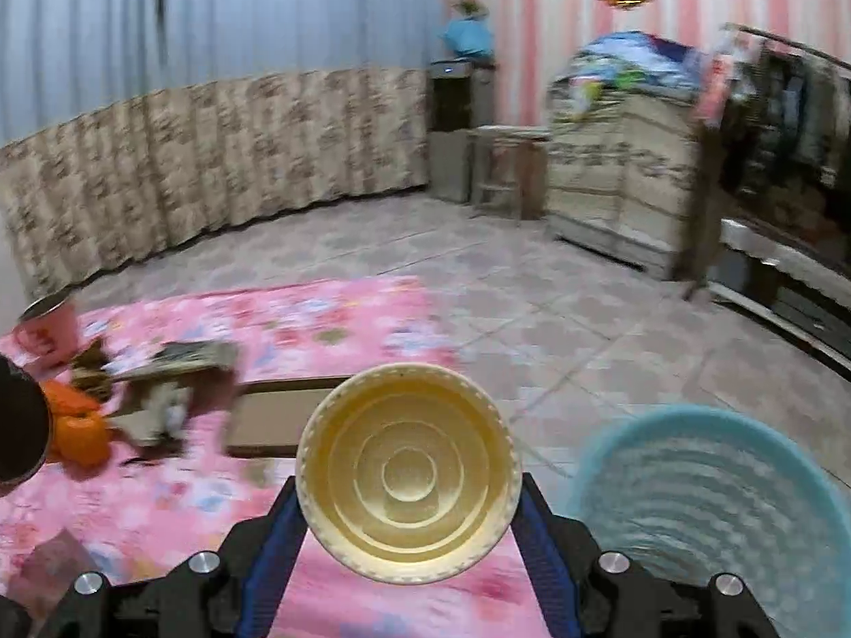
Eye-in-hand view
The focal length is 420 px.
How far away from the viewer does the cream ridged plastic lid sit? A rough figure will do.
12 centimeters
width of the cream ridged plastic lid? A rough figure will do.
6 centimeters
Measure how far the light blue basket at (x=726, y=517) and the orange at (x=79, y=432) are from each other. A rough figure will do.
53 centimeters
